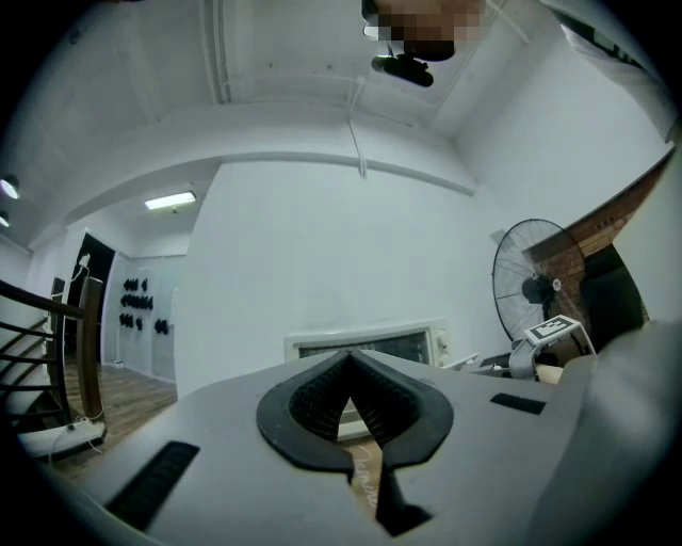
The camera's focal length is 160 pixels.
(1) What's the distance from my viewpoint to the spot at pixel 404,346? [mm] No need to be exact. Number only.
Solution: 370
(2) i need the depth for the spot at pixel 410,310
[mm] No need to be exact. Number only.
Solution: 790
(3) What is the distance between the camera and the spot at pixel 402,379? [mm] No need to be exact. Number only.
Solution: 69
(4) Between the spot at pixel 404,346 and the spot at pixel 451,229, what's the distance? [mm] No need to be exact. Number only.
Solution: 1083
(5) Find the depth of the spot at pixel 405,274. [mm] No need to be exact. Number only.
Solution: 855
